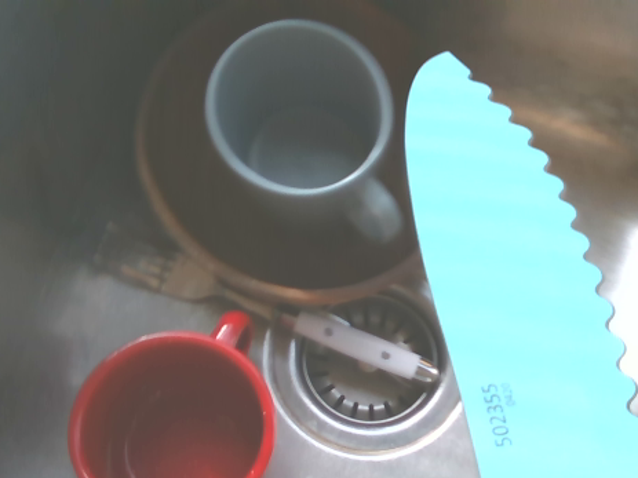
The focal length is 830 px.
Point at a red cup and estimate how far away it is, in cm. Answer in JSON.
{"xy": [174, 427], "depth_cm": 44.9}
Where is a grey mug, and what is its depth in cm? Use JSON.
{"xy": [301, 112], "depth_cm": 46.5}
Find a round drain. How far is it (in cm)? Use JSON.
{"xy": [367, 380], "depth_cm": 47.9}
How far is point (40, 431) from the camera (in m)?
0.440
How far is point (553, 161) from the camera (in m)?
0.498
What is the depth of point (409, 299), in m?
0.486
